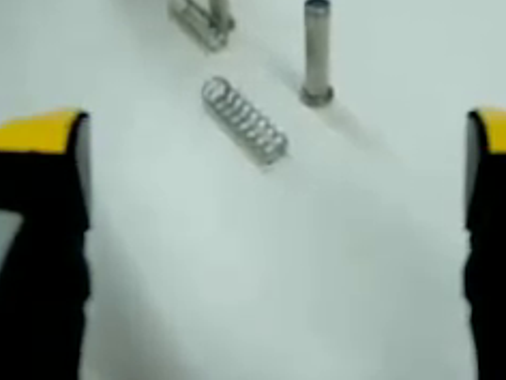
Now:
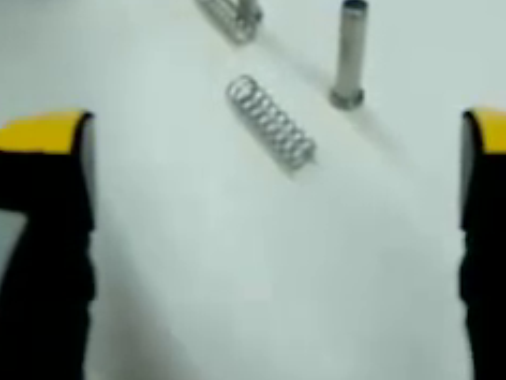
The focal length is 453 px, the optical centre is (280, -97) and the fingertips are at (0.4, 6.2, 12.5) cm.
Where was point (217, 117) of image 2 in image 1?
[193, 116]
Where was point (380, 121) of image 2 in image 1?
[353, 117]
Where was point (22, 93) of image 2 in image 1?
[8, 97]
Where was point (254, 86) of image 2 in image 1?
[227, 87]
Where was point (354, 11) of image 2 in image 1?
[317, 10]
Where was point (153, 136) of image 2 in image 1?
[133, 135]
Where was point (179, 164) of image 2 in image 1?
[158, 161]
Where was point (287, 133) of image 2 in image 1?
[260, 129]
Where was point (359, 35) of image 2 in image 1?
[323, 33]
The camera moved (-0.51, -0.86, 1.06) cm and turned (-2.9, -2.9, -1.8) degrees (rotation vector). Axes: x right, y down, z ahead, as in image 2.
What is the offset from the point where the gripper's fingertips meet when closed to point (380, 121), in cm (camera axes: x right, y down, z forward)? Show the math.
Same point in image 1: (353, 117)
Lens distortion: too large to triangulate
Depth by eye ≈ 18.6 cm
Right of the camera ≈ 4.6 cm
Down from the camera ≈ 9.9 cm
From the fingertips = (right, down, depth) - fingertips = (4.6, 9.9, 18.6) - (0.4, 6.2, 12.5) = (4.2, 3.7, 6.1) cm
Between the fingers? no
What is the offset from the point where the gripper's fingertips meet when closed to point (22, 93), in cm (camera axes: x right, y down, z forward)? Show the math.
Same point in image 1: (8, 97)
Lens distortion: too large to triangulate
Depth by eye ≈ 19.8 cm
Right of the camera ≈ -13.7 cm
Down from the camera ≈ 10.1 cm
From the fingertips = (right, down, depth) - fingertips = (-13.7, 10.1, 19.8) - (0.4, 6.2, 12.5) = (-14.1, 3.9, 7.3) cm
Between the fingers? no
